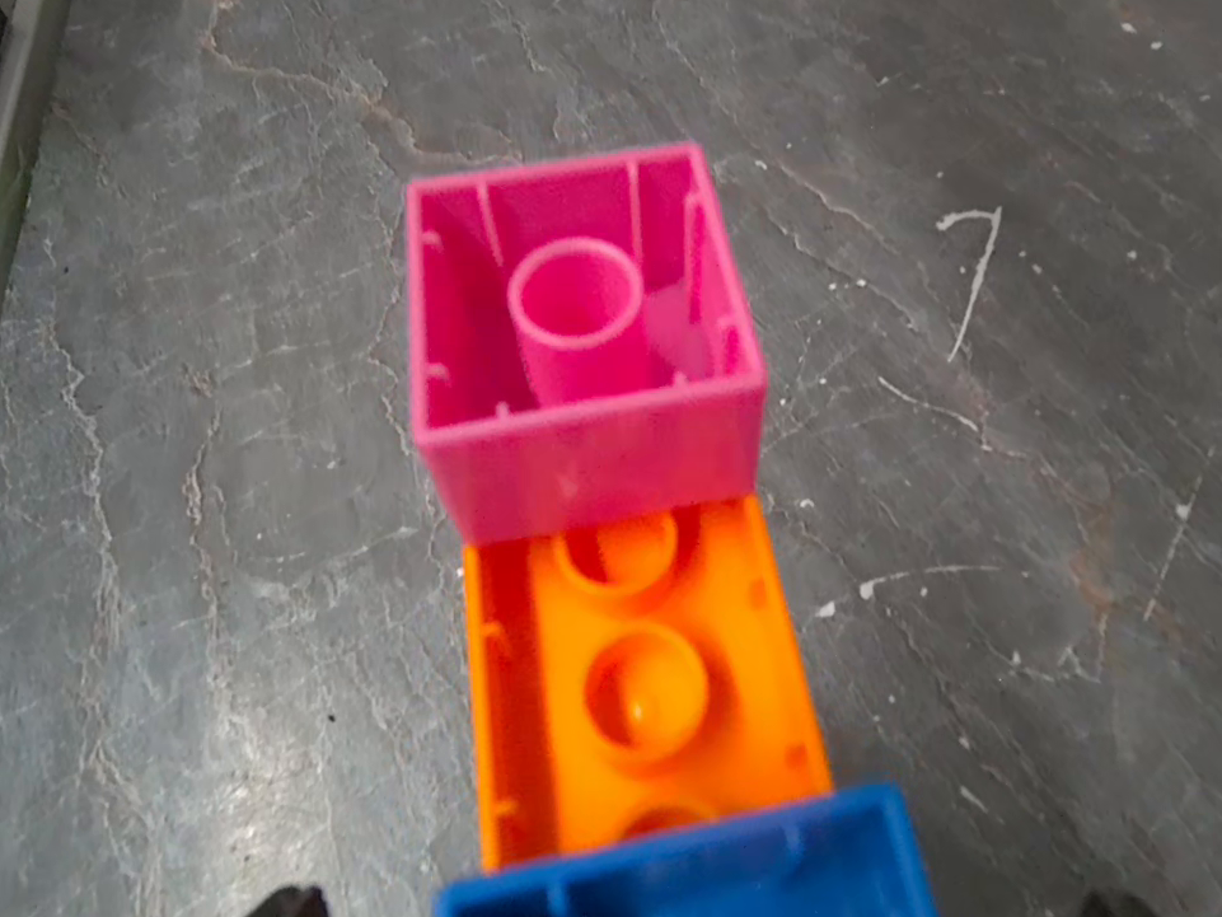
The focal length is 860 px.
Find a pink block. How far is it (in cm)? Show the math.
Pixel: (586, 346)
Endpoints: (555, 164), (606, 522)
Span in pixels = sqrt((606 - 555)^2 + (522 - 164)^2) = 362 px
Actual span ≈ 3.6 cm
Distance from the camera = focal length * actual span / span in pixels = 860 * 3.6 / 362 = 8.6 cm
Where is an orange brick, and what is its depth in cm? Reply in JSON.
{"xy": [646, 721], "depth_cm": 8.7}
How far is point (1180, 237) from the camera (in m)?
0.295
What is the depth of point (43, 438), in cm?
25.2
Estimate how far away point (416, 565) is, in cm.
23.2
